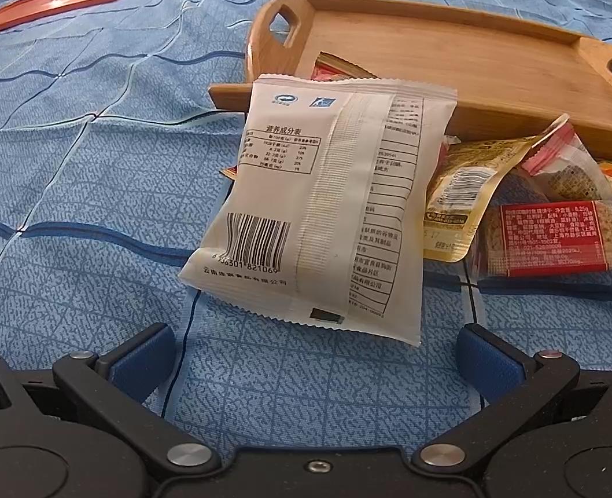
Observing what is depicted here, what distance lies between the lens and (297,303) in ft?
0.49

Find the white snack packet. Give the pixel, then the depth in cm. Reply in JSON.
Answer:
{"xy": [321, 208], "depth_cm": 14.7}

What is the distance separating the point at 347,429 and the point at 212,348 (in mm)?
54

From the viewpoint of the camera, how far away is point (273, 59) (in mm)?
274

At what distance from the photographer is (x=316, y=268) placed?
14.3 centimetres

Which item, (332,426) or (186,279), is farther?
(186,279)

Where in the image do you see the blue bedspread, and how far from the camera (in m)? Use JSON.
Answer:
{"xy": [32, 185], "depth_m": 0.213}

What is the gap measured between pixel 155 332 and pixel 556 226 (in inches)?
6.46

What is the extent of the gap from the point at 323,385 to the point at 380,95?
0.12m

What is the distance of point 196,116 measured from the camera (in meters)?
0.24

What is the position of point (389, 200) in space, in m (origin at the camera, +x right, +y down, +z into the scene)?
(0.028, -0.017, 0.145)

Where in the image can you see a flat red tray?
(55, 2)

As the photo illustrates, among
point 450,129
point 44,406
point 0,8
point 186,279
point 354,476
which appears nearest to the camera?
point 354,476

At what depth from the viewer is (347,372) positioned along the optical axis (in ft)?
0.47

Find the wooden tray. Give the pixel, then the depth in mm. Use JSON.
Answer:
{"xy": [471, 51], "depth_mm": 340}

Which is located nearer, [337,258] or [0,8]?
[337,258]

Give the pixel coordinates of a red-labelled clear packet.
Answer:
[549, 240]

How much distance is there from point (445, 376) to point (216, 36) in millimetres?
318

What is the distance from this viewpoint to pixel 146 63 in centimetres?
29.8

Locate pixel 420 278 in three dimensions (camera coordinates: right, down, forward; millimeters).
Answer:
(40, 10, 147)

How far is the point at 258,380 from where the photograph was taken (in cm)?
13.9

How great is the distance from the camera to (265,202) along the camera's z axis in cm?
15.3
